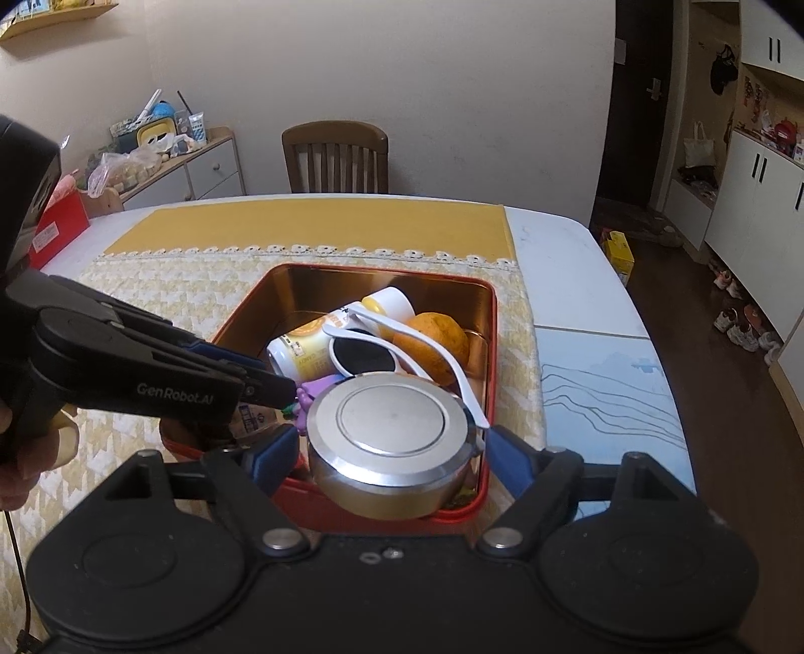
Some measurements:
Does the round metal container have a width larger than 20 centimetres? No
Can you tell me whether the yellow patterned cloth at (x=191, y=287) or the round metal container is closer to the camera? The round metal container
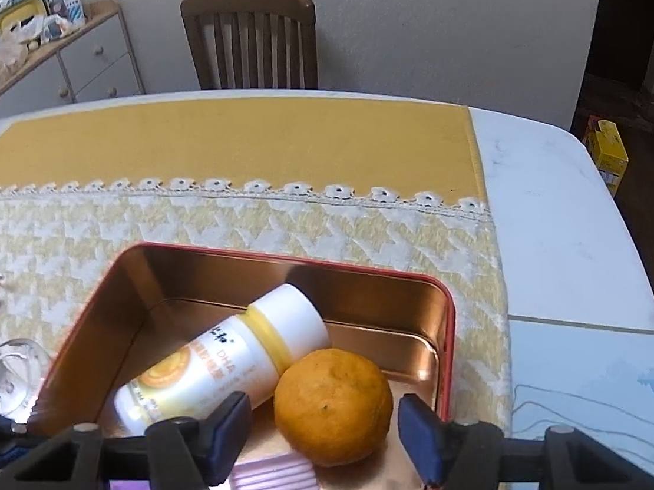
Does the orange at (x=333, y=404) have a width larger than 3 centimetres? Yes
